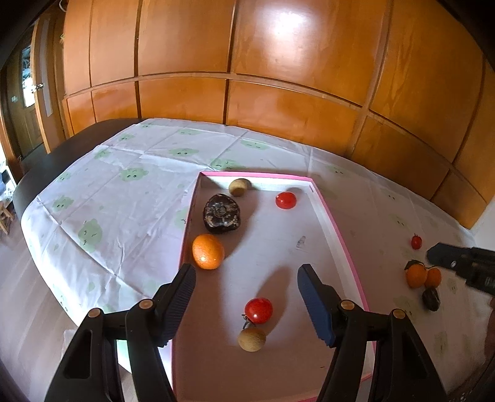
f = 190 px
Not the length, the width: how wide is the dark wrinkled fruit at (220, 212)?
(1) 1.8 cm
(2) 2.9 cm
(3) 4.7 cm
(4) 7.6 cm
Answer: (3)
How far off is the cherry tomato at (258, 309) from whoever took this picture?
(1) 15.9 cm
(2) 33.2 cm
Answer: (1)
